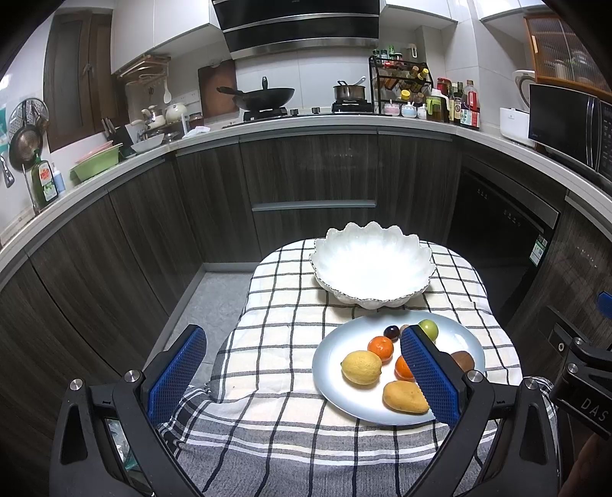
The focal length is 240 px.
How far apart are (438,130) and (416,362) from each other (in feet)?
3.486

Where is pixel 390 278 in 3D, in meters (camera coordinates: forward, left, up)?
(0.537, -0.208, -0.045)

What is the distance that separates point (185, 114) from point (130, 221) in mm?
951

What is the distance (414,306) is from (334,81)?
1403 millimetres

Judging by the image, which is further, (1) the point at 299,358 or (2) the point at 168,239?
(2) the point at 168,239

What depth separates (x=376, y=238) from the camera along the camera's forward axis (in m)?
0.620

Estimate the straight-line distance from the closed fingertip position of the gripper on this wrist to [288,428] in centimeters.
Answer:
26.9

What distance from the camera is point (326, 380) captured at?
340 mm

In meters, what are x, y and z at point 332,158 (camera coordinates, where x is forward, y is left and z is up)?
(0.946, -0.126, 0.437)

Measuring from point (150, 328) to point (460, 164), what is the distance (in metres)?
1.583

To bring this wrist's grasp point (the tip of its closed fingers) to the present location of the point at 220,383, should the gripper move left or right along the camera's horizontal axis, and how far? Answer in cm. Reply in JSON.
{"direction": "left", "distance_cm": 14.6}

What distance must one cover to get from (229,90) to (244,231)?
0.724 meters

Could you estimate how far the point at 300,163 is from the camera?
0.971 meters

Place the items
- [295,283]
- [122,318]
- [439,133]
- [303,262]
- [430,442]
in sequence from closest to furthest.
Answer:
[430,442]
[295,283]
[303,262]
[122,318]
[439,133]

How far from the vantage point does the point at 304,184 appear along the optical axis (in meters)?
1.032

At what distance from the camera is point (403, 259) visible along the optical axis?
1.857 feet

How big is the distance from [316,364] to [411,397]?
0.537 ft

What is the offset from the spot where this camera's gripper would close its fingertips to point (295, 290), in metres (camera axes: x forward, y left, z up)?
(0.413, 0.019, -0.037)

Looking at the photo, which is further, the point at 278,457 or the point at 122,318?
the point at 122,318

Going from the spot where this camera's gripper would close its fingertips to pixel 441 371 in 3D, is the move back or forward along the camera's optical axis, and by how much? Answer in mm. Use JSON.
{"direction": "back", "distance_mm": 59}

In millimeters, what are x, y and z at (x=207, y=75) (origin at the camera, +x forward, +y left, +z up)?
(1123, 645, 1248)

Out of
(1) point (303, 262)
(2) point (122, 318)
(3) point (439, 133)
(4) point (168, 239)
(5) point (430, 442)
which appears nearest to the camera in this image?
(5) point (430, 442)

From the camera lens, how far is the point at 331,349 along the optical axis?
0.392 meters

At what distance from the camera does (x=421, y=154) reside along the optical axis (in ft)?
2.870

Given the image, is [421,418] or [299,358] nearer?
[421,418]

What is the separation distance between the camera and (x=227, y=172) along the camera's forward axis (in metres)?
1.015

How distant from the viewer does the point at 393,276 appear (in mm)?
541
